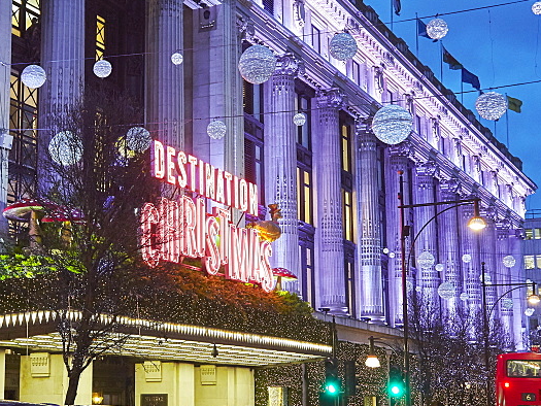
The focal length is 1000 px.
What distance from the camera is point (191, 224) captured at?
3402 centimetres

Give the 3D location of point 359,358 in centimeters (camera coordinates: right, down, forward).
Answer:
(472, 830, 5403)

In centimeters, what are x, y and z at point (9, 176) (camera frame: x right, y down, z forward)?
(-911, -92, 3440)

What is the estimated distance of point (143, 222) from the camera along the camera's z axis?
86.5 ft

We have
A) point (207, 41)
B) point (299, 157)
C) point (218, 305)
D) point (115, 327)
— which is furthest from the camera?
point (299, 157)

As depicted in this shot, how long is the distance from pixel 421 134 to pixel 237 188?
3868 centimetres

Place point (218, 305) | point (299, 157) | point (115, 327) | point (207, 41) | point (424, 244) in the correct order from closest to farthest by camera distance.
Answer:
point (115, 327) → point (218, 305) → point (207, 41) → point (299, 157) → point (424, 244)

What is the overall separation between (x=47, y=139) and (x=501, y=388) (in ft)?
68.0

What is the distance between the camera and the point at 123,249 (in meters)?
25.1

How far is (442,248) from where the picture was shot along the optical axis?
261 ft

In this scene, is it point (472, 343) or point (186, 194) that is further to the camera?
point (472, 343)

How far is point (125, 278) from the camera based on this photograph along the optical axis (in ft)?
82.4

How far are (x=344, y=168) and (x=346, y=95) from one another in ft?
14.7

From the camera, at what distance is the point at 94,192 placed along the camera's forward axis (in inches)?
1000

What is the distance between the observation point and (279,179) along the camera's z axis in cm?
5084

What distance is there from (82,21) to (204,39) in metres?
12.2

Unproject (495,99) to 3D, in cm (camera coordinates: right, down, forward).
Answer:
(588, -272, 2687)

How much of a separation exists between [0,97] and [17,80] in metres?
6.02

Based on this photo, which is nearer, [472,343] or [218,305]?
[218,305]

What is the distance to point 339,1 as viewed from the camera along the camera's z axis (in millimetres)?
60417

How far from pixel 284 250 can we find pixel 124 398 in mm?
13832

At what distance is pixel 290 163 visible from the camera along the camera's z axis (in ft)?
168

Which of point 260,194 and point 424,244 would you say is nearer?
point 260,194
